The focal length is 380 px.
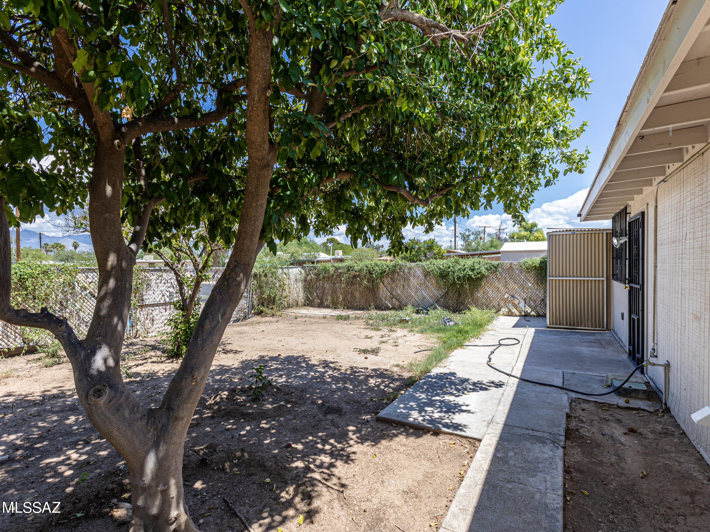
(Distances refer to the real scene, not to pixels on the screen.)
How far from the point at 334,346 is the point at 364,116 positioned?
6032 millimetres

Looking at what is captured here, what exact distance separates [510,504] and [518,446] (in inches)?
35.7

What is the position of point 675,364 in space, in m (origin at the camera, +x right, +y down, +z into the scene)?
(3.50, 1.07, 4.23)

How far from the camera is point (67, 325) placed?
2.17m

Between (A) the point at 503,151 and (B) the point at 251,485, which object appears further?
(A) the point at 503,151

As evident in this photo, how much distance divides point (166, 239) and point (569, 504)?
175 inches

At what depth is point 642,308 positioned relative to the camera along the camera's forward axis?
5974 mm

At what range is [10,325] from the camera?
7.85 metres

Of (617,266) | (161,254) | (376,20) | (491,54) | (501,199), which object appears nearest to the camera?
(376,20)

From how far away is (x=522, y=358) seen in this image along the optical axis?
265 inches

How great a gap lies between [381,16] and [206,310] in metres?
2.44

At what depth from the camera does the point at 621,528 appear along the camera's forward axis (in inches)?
98.7

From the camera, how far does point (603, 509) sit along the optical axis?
8.85 feet

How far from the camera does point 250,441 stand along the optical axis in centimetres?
368

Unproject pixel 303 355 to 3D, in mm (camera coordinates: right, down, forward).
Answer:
(-1017, 1770, 7581)

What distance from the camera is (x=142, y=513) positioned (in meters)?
2.18

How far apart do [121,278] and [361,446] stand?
2.57 meters

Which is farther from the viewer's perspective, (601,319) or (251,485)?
(601,319)

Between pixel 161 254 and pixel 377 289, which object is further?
pixel 377 289

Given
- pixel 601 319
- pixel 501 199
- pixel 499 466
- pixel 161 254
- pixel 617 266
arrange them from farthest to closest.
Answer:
pixel 601 319 → pixel 617 266 → pixel 161 254 → pixel 501 199 → pixel 499 466

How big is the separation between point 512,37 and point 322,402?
4.47 m

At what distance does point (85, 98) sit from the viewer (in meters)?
2.44

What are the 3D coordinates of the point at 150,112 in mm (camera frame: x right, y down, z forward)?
(-1545, -1162, 2891)
